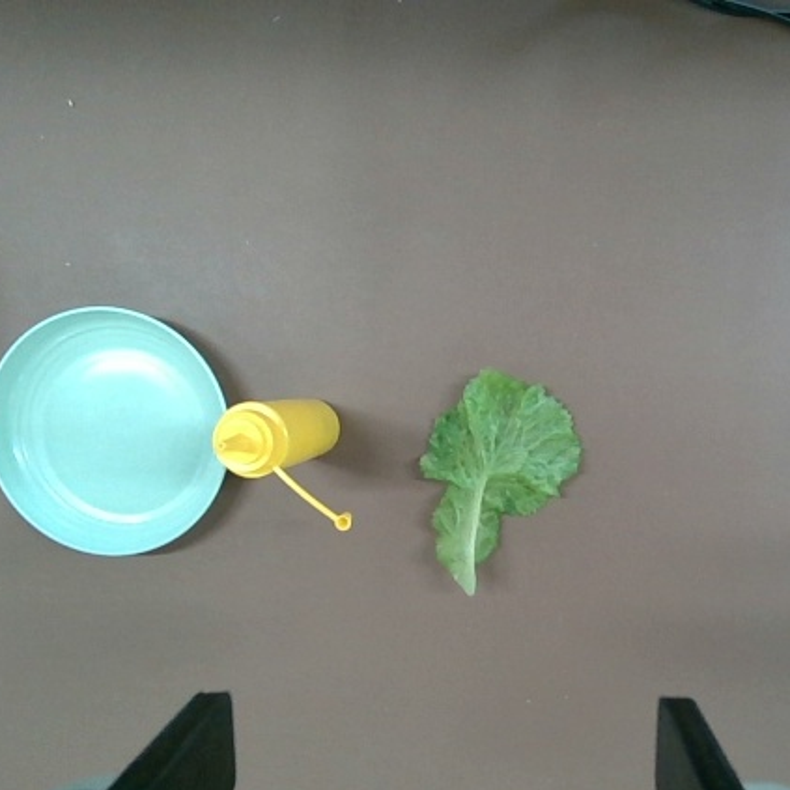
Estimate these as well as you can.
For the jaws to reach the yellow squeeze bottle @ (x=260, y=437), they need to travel 0.132 m to the left, 0.036 m up and 0.282 m forward.
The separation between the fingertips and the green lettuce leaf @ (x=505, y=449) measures 0.412 m.
